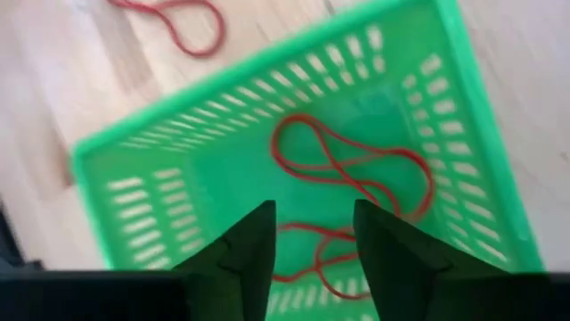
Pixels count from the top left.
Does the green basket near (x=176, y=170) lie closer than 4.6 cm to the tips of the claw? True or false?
false
